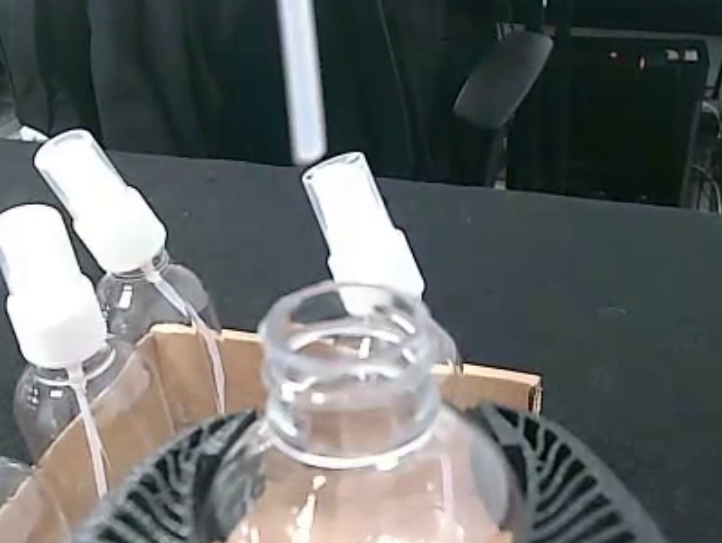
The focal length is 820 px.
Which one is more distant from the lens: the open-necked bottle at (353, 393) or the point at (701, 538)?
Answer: the point at (701, 538)
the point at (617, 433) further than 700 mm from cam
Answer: no
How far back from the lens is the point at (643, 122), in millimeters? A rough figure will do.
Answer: around 1534 mm
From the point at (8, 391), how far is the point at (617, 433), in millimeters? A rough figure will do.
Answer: around 252 mm
